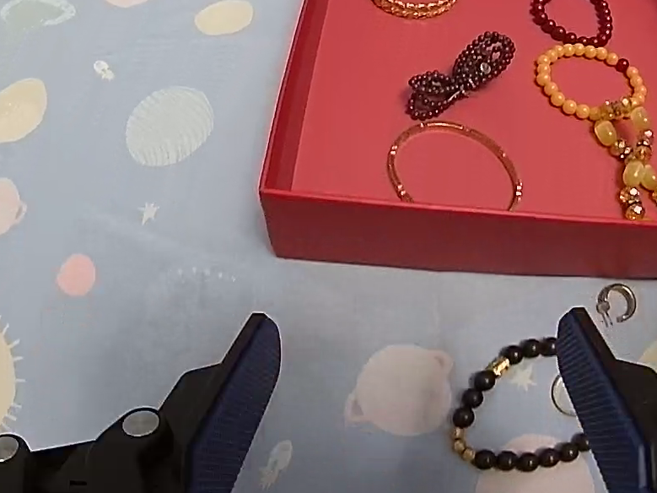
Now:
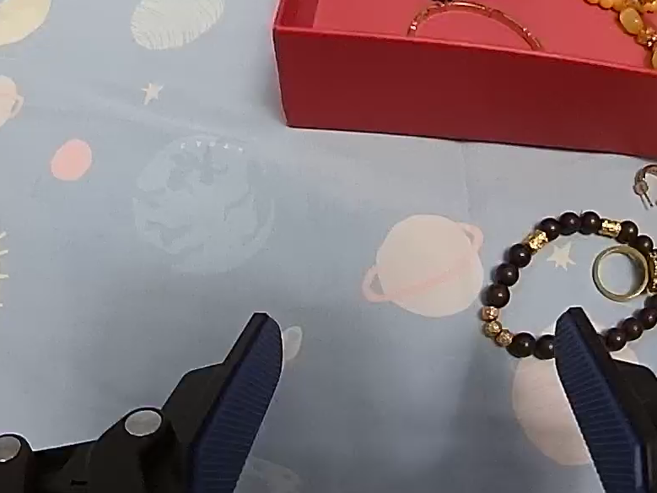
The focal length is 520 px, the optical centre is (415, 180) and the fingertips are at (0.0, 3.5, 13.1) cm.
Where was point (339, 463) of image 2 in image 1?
out of view
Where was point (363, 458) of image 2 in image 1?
out of view
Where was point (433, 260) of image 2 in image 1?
[407, 385]
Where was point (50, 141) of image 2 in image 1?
[55, 253]
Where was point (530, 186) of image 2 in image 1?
[498, 316]
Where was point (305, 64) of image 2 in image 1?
[289, 214]
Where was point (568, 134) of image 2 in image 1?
[536, 265]
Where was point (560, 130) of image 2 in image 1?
[527, 264]
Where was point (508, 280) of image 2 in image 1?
[473, 403]
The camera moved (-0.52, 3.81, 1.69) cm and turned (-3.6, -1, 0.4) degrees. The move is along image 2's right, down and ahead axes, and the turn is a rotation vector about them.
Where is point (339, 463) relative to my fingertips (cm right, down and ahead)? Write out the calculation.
Match in image 1: out of view, so can't triangulate
Depth ≈ 13.7 cm
Right of the camera ≈ -2.3 cm
Down from the camera ≈ 8.4 cm
From the fingertips = (right, down, depth) - fingertips = (-2.3, 8.4, 13.7) - (0.0, 3.5, 13.1) = (-2.3, 4.9, 0.6) cm
Would closing now pinch that exact spot? no
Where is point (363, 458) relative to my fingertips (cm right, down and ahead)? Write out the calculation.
Match in image 1: out of view, so can't triangulate
Depth ≈ 13.9 cm
Right of the camera ≈ -1.6 cm
Down from the camera ≈ 8.3 cm
From the fingertips = (right, down, depth) - fingertips = (-1.6, 8.3, 13.9) - (0.0, 3.5, 13.1) = (-1.6, 4.8, 0.8) cm
Would closing now pinch that exact spot? no
